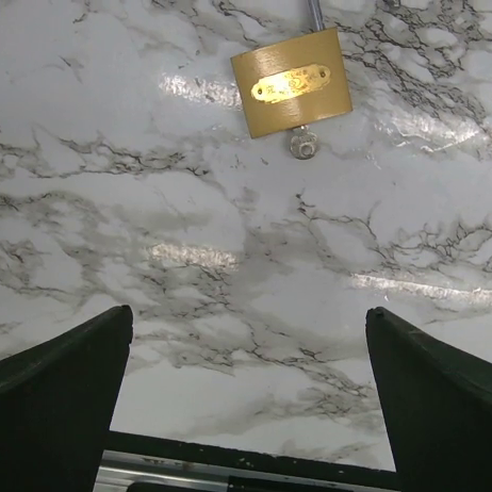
### Is the padlock located at (292,84) located on the left relative to the gripper in this image? (Y/N)
N

### How far ahead along the tool axis is the padlock located at (292,84) from the TCP? No need to be exact.
about 163 mm

